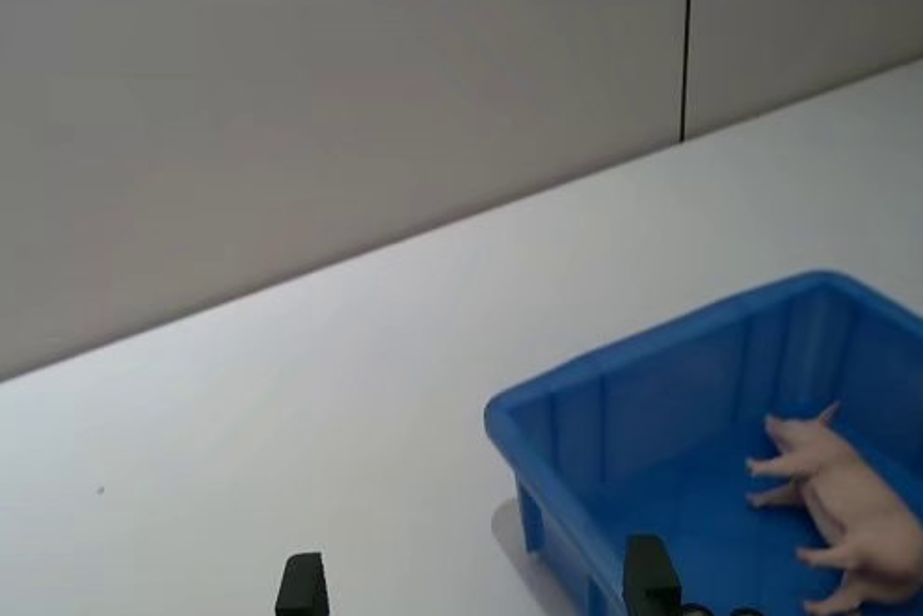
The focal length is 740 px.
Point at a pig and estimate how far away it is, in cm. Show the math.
Pixel: (842, 510)
Edges: (786, 419), (883, 603)
Size in the image = √((883 − 786)² + (603 − 419)²) = 208 px
Physical size ≈ 8.0 cm
Distance from the camera = focal length × physical size ÷ size in the image = 740 × 8.0 ÷ 208 = 28.5 cm
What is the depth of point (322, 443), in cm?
37.0
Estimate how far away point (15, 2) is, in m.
0.366
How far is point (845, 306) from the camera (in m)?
0.309
